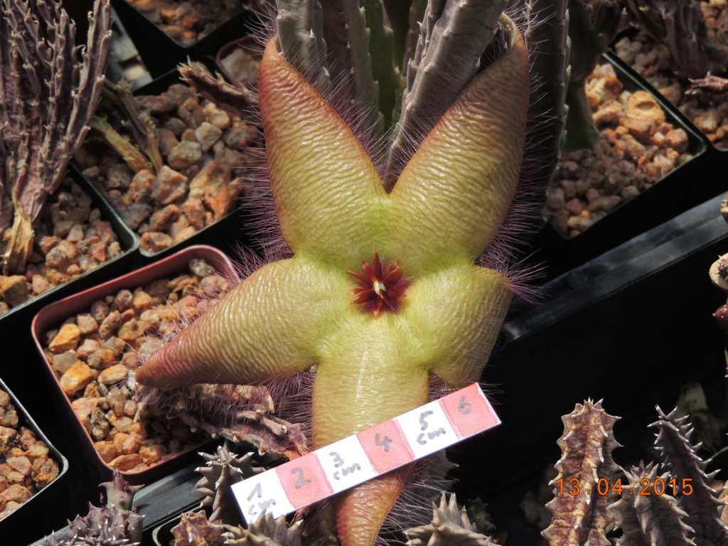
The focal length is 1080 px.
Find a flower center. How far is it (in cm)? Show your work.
Position in the image: (378, 286)
Edges: (350, 295), (402, 276)
Size in the image = sqrt((402 - 350)^2 + (295 - 276)^2) = 55 px
Actual size ≈ 1.3 cm
Distance = focal length * actual size / size in the image = 1080 * 1.3 / 55 = 25.5 cm
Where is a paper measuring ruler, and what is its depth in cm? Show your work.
Position in the image: (365, 455)
Edges: (241, 505), (490, 404)
Size in the image = sqrt((490 - 241)^2 + (505 - 404)^2) = 269 px
Actual size ≈ 6.0 cm
Distance = focal length * actual size / size in the image = 1080 * 6.0 / 269 = 24.1 cm
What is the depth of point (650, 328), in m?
0.333
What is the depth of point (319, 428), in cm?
24.5
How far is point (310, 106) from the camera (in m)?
0.251
